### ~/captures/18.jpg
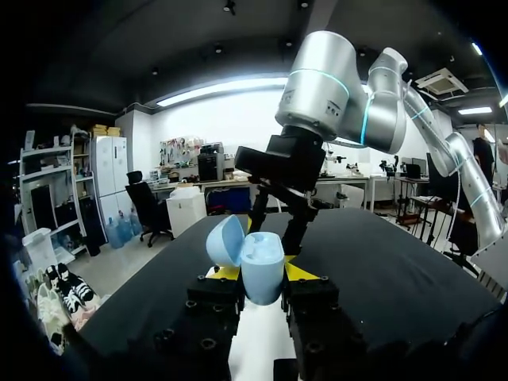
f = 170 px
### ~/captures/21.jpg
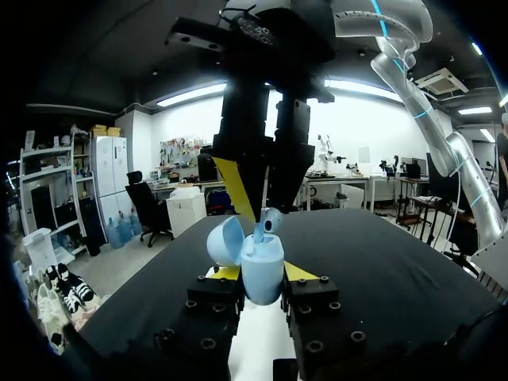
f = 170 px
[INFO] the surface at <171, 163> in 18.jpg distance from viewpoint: 309.4 centimetres.
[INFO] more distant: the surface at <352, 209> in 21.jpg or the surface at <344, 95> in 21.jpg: The surface at <344, 95> in 21.jpg.
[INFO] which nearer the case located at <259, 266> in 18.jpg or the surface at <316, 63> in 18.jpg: The case located at <259, 266> in 18.jpg.
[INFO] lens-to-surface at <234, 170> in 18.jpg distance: 282.0 centimetres.
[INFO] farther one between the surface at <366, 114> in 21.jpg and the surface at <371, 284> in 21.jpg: The surface at <366, 114> in 21.jpg.
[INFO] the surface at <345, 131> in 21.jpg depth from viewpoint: 274.2 centimetres.
